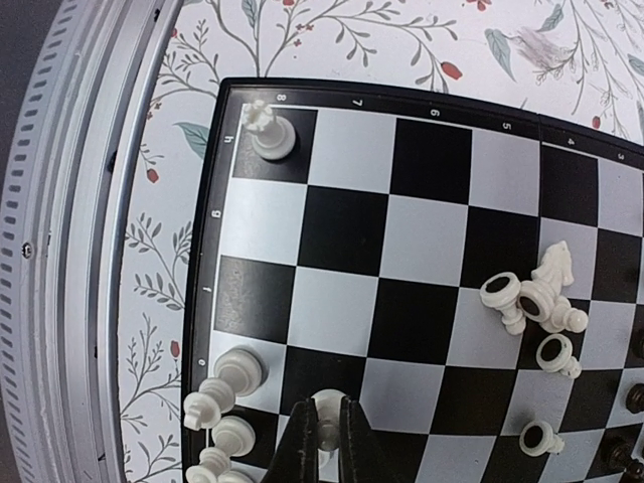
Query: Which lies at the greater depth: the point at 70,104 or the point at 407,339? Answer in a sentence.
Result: Of the point at 70,104 and the point at 407,339, the more remote from the camera is the point at 70,104.
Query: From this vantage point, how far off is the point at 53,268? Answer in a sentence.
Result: The picture puts the point at 53,268 at a depth of 6.4 inches.
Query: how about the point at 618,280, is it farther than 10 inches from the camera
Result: no
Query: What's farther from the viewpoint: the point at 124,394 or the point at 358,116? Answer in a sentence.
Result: Between the point at 358,116 and the point at 124,394, the one that lies farther from the camera is the point at 124,394.
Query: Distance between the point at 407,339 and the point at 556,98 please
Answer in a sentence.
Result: The point at 407,339 and the point at 556,98 are 5.5 inches apart.
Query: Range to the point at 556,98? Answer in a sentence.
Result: The point at 556,98 appears at a camera distance of 5.3 inches.
